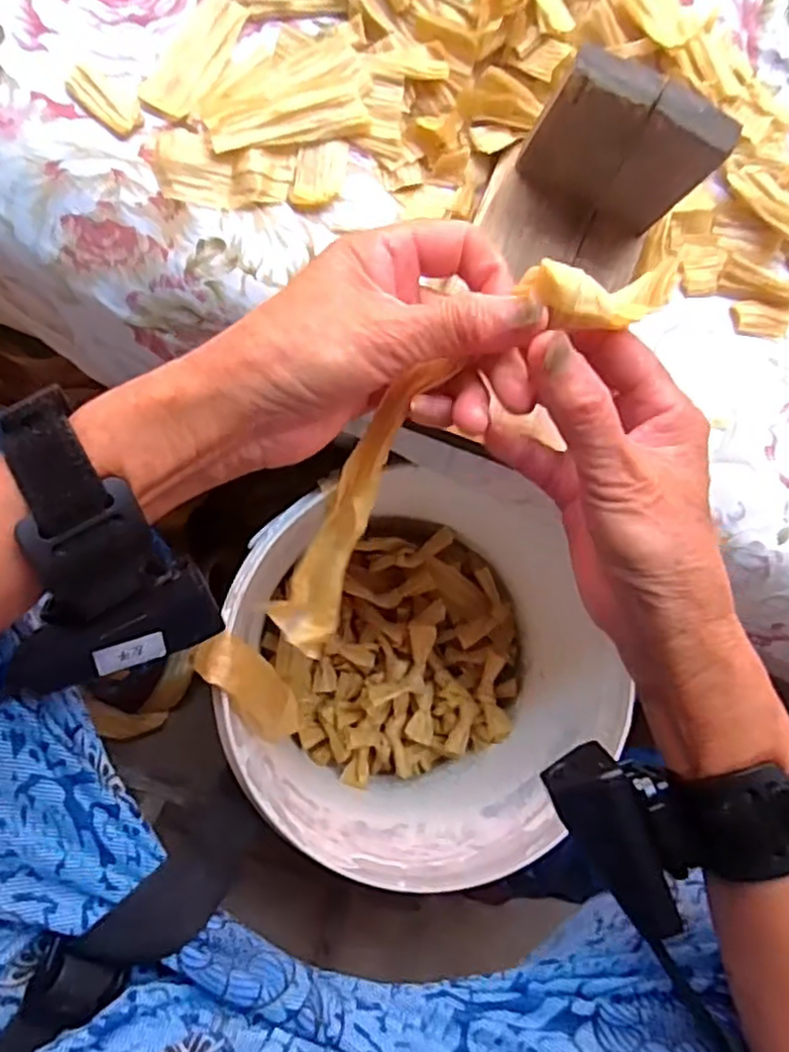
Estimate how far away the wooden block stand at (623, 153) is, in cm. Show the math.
Edge pixels: (661, 75), (515, 280)
Real size ≈ 11.7 cm
Size in pixels = √((661 - 515)² + (280 - 75)²) = 252 px
Focal length ≈ 710 px
Distance from the camera = focal length · real size / size in pixels = 710 · 11.7 / 252 = 33.0 cm
